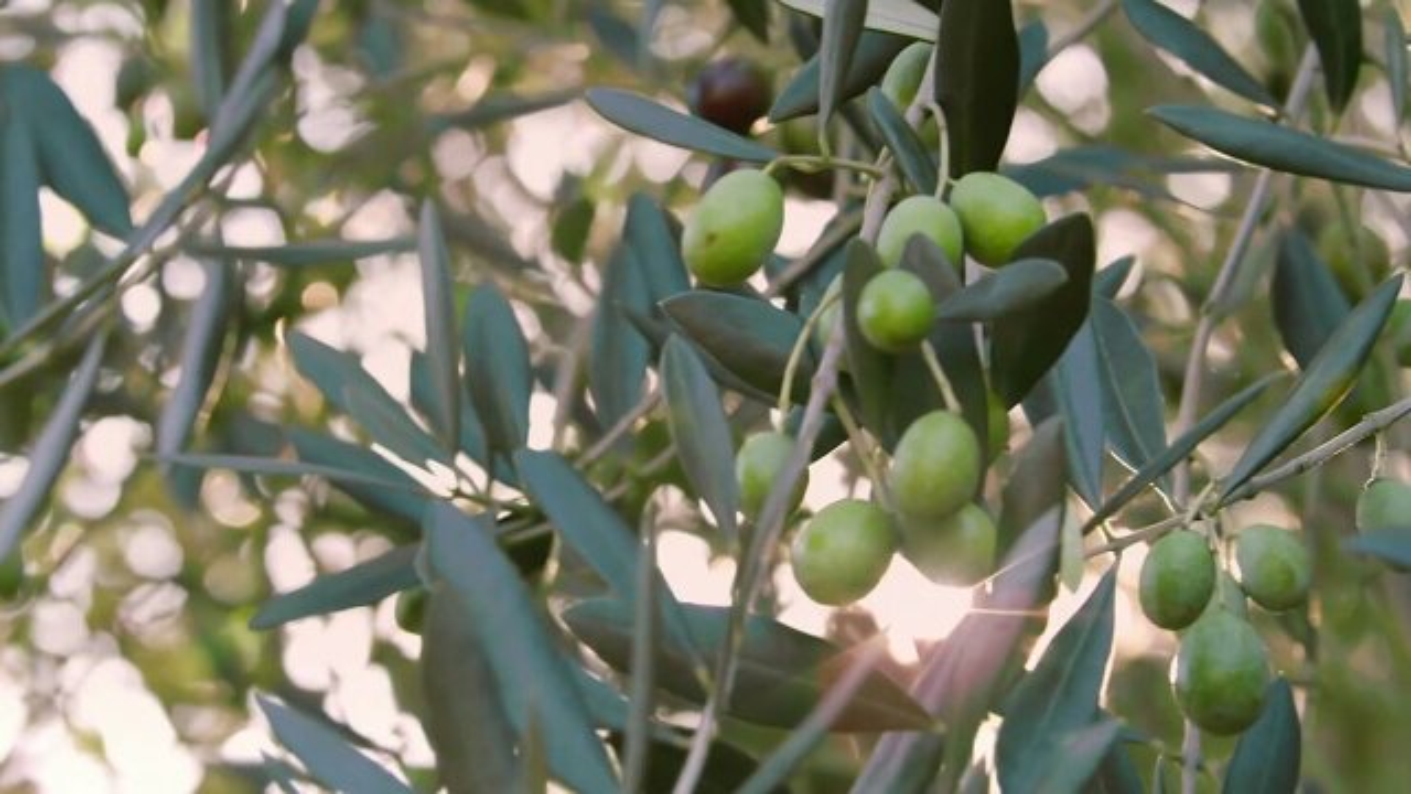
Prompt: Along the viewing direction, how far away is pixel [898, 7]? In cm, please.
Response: The depth is 60.1 cm.

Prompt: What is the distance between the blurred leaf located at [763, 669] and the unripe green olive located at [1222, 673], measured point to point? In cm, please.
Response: Straight line: 8.0 cm.

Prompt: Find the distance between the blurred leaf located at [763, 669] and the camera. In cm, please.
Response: 53.0 cm, roughly.

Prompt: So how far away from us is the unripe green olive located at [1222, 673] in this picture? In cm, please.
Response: 55.2 cm.

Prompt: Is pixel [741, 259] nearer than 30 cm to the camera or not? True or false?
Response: false

